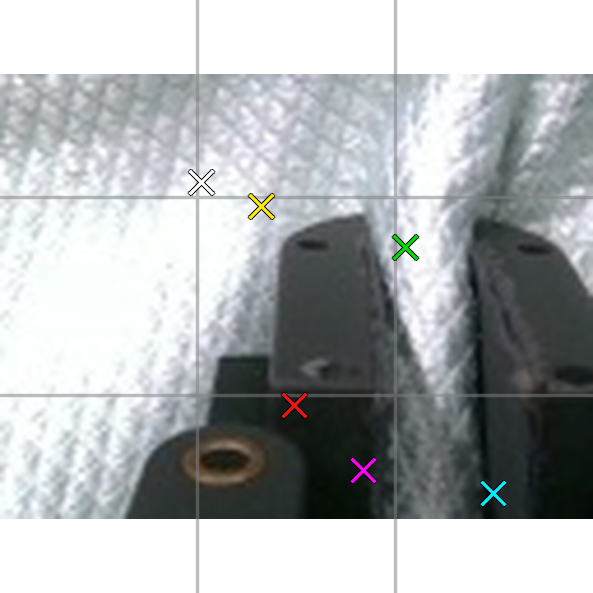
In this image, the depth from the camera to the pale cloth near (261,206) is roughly 5 inches.
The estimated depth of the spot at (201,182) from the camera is 5 inches.
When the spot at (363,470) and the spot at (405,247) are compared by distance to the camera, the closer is the spot at (363,470).
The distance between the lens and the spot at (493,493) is 3 inches.
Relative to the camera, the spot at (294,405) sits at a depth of 3 inches.
